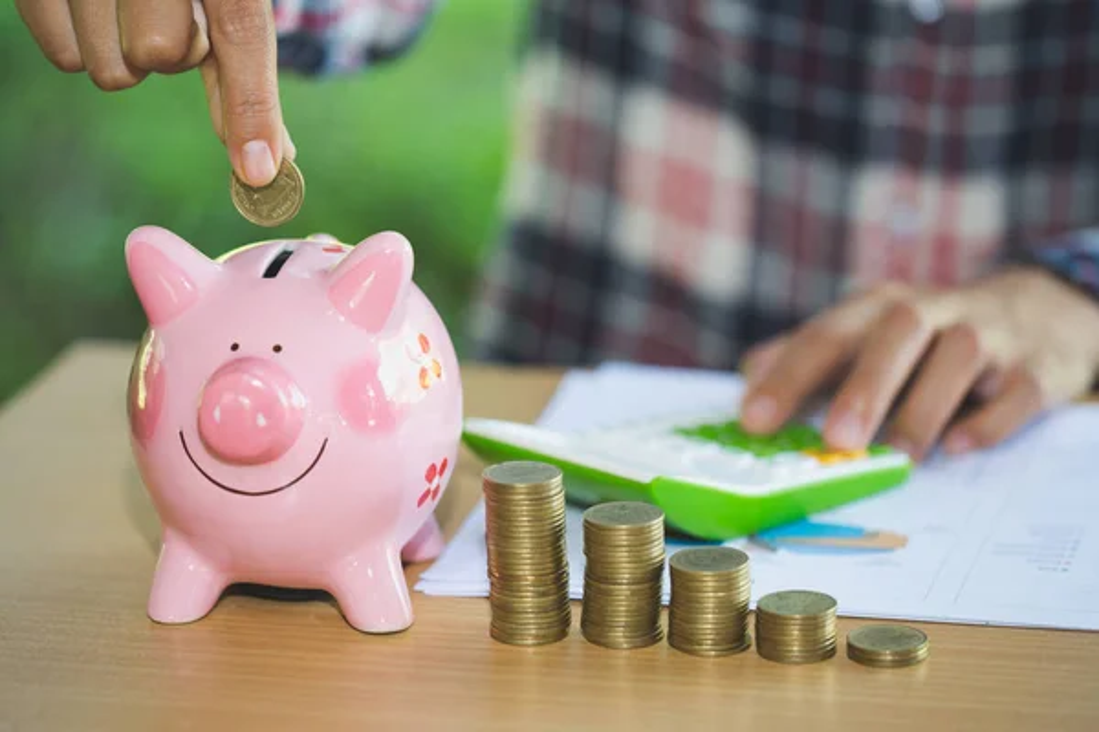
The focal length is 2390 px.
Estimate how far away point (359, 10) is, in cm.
94.2
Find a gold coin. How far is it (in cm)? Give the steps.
Position in the image: (887, 646)
Endpoints: (847, 645), (929, 646)
Size in the image = sqrt((929 - 847)**2 + (646 - 645)**2) = 82 px
Real size ~ 2.0 cm
Depth = focal length * real size / size in the image = 2390 * 2.0 / 82 = 58.3 cm
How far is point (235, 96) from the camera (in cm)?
61.7
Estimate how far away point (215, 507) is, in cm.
59.9
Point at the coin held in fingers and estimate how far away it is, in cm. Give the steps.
Position in the image: (270, 196)
Endpoints: (237, 207), (304, 187)
Size in the image = sqrt((304 - 237)**2 + (207 - 187)**2) = 70 px
Real size ~ 1.9 cm
Depth = focal length * real size / size in the image = 2390 * 1.9 / 70 = 64.9 cm
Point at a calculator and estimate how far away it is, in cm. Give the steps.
Position in the image: (698, 469)
Endpoints: (464, 440), (900, 484)
Size in the image = sqrt((900 - 464)**2 + (484 - 440)**2) = 438 px
Real size ~ 12.4 cm
Depth = focal length * real size / size in the image = 2390 * 12.4 / 438 = 67.7 cm
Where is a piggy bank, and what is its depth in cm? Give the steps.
Position in the image: (292, 421)
Endpoints: (259, 246), (354, 626)
Size in the image = sqrt((354 - 259)**2 + (626 - 246)**2) = 392 px
Real size ~ 9.9 cm
Depth = focal length * real size / size in the image = 2390 * 9.9 / 392 = 60.4 cm
